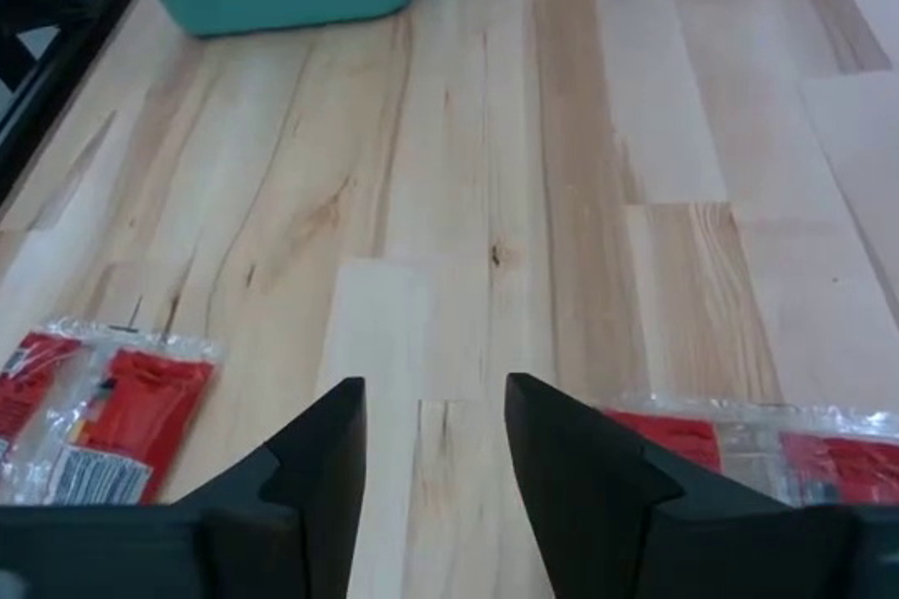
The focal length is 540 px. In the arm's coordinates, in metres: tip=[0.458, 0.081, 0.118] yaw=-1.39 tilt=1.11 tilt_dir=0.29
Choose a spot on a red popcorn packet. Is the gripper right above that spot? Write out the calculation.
Red popcorn packet: at (67, 440)
Where the gripper would land: (477, 559)
Offset right in the picture ~ -0.156 m
Offset up in the picture ~ 0.046 m
Picture right, in the arm's axes = (cos(yaw), sin(yaw)) = (cos(-1.39), sin(-1.39)) = (0.180, -0.984)
Picture up, in the arm's axes = (-sin(yaw), cos(yaw)) = (0.984, 0.180)
Move = offset right * picture right + offset up * picture up = -0.156 * (0.180, -0.984) + 0.046 * (0.984, 0.180) = (0.017, 0.162) m
Goal = tip + move = (0.458, 0.081) + (0.017, 0.162) = (0.475, 0.243) m
Length of the move = sqrt(0.017**2 + 0.162**2) = 0.163 m
Lined up (within 0.02 m)? 0.163 >= 0.02, so no
